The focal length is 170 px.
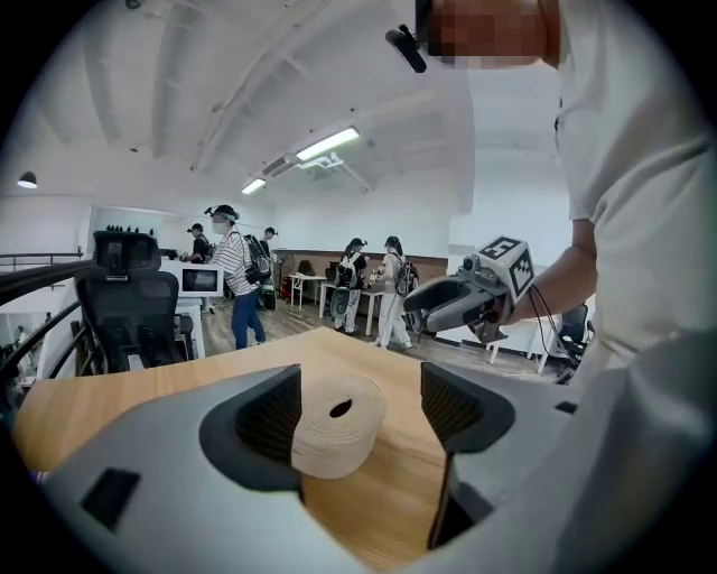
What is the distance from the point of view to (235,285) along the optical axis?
1333 mm

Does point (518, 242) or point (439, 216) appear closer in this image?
point (518, 242)

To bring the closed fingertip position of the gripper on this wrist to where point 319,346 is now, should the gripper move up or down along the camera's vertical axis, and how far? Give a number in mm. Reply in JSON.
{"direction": "down", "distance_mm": 204}

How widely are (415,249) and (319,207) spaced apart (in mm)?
2736

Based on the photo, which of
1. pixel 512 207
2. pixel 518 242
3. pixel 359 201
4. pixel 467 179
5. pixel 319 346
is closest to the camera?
pixel 518 242

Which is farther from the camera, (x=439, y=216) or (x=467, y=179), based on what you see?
(x=439, y=216)

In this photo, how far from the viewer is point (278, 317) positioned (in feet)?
9.937

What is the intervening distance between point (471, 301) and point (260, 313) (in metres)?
3.716

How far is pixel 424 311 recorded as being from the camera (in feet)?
0.840

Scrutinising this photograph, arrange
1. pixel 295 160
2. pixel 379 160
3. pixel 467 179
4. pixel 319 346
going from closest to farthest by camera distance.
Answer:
pixel 319 346 < pixel 467 179 < pixel 295 160 < pixel 379 160

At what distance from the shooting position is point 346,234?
3.784 metres

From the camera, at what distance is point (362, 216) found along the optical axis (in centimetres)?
354.3

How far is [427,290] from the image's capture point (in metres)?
0.255

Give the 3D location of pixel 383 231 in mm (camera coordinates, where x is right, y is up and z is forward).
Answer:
(435, 1066, 3324)

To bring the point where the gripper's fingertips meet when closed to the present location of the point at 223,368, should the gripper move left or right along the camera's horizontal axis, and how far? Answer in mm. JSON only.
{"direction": "left", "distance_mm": 430}

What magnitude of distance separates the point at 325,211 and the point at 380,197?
5.025 feet

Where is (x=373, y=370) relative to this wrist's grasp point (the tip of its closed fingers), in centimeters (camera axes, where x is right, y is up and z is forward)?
(3.0, -23.7, 42.2)

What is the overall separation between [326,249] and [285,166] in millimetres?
2091

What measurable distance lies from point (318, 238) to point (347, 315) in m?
2.525

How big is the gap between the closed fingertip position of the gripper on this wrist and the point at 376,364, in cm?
51.7

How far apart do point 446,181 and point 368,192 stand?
5.339 ft

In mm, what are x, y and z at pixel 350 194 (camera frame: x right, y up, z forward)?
(-282, 2090, 3669)

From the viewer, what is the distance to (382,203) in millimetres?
3276

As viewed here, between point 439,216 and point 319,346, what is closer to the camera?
point 319,346

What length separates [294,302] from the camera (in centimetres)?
422.4

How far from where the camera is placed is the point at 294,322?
292.3 cm

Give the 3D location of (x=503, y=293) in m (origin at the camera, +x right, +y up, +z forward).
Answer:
(0.183, -0.012, 0.182)
